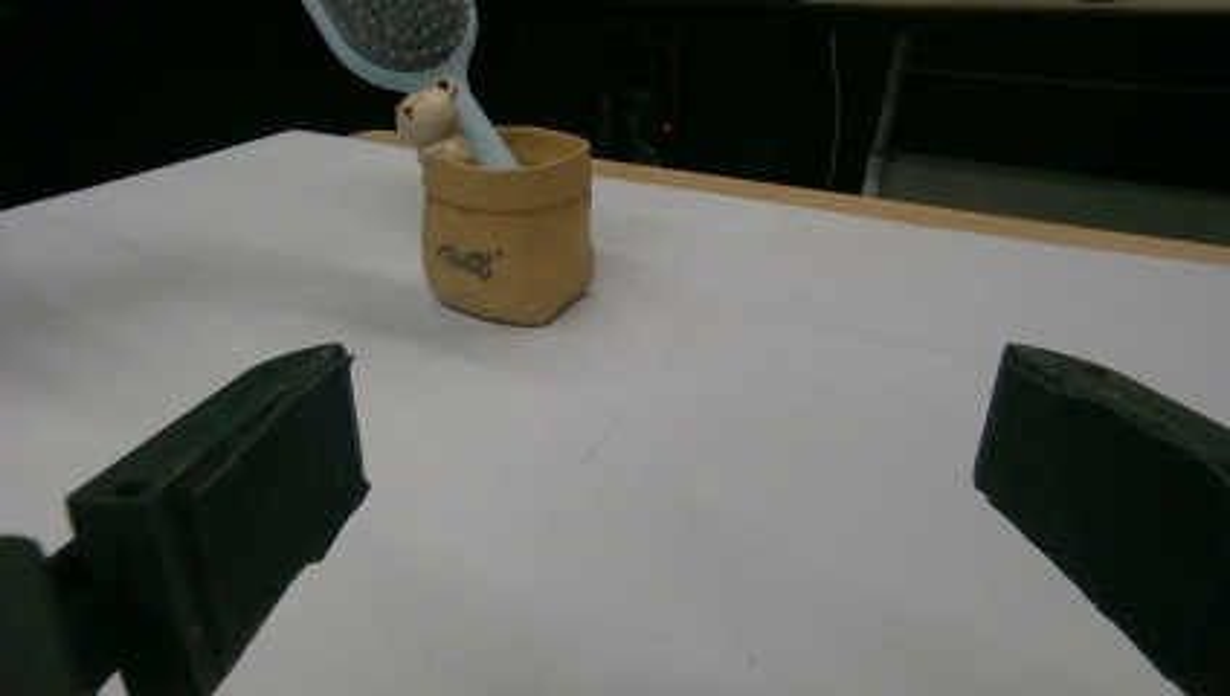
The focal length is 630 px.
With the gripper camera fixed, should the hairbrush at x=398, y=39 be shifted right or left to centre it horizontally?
right
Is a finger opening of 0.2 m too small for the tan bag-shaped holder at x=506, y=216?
nope
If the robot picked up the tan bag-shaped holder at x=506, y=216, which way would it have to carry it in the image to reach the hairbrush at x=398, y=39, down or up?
up
